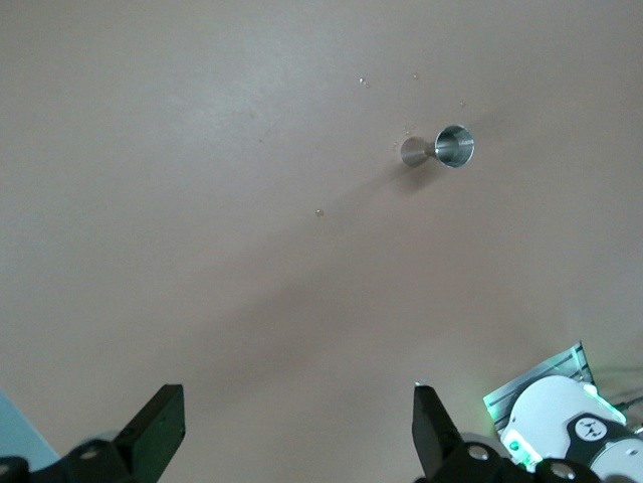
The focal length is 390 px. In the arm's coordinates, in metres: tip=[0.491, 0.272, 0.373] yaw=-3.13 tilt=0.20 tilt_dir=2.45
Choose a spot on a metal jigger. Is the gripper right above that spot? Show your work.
Metal jigger: pixel (452, 148)
Where the gripper would land: (274, 232)
Offset right in the image ~ 0.201 m
Offset up in the image ~ 0.106 m
Image right, in the arm's axes = (cos(yaw), sin(yaw)) = (cos(-3.13), sin(-3.13)) = (-1.000, -0.012)
Image up, in the arm's axes = (-sin(yaw), cos(yaw)) = (0.012, -1.000)
Move = offset right * image right + offset up * image up = 0.201 * (-1.000, -0.012) + 0.106 * (0.012, -1.000) = (-0.200, -0.108) m
New position = tip + move = (0.491, 0.272) + (-0.200, -0.108) = (0.291, 0.164) m
Distance to move = sqrt((-0.200)**2 + (-0.108)**2) = 0.227 m
Lined up (within 0.02 m)? 0.227 >= 0.02, so no
